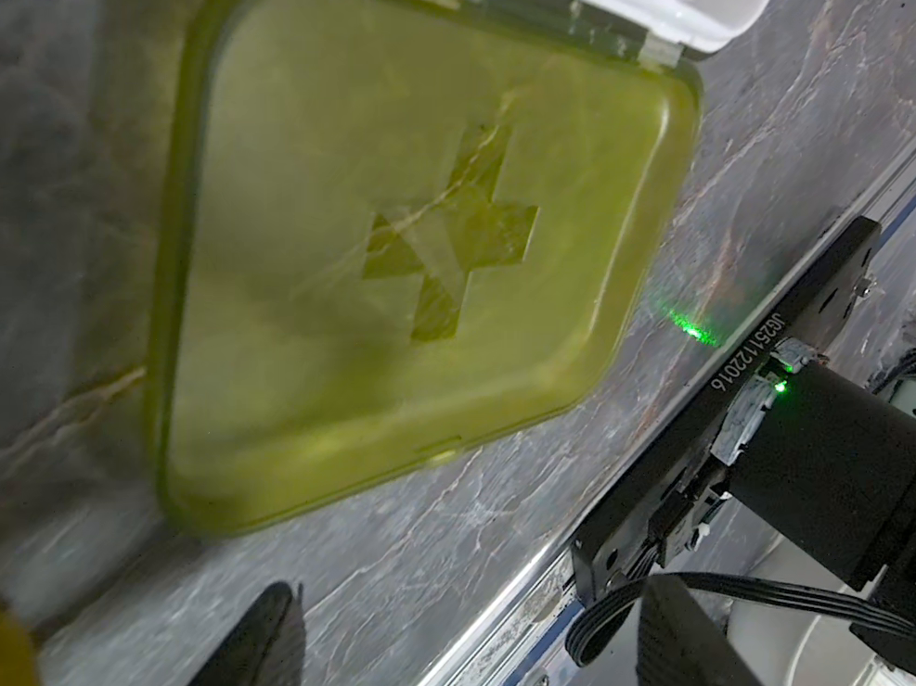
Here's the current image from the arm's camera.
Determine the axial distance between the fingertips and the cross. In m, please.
0.031 metres
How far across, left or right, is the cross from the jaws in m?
left: 0.002 metres
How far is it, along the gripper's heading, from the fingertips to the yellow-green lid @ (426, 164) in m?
0.025 metres
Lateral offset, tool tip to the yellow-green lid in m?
left: 0.006 metres
